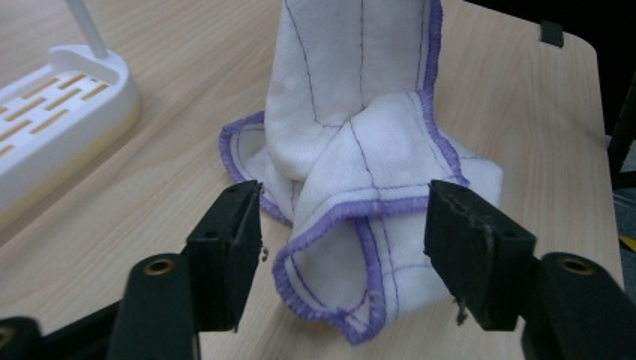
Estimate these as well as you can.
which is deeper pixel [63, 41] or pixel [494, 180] pixel [63, 41]
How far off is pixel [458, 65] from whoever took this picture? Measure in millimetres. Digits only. 274
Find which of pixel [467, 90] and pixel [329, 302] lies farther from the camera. pixel [467, 90]
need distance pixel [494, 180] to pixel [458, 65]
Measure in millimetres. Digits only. 169
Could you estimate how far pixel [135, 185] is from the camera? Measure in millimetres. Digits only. 172
